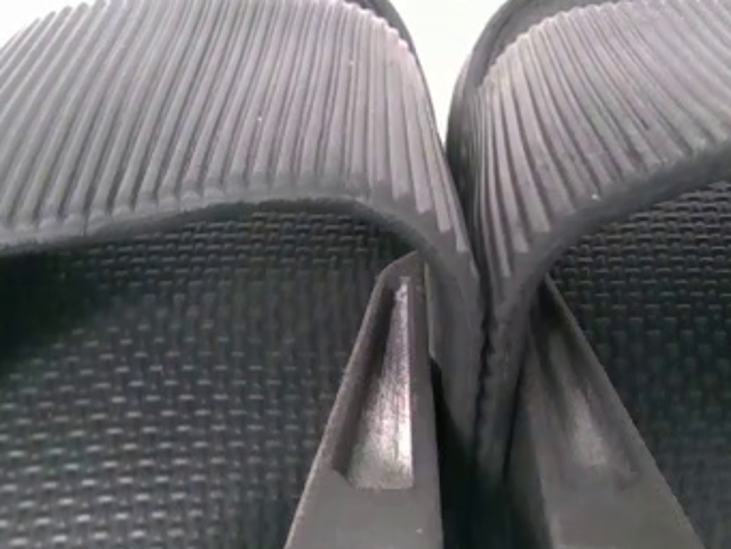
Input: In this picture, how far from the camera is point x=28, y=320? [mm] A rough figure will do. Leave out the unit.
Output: 136
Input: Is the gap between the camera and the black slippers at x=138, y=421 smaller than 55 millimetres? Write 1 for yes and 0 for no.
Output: 0
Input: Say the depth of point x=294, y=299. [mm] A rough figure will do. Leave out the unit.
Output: 137
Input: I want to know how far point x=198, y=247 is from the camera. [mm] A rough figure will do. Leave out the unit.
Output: 143
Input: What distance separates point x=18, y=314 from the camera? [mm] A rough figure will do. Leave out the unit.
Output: 136
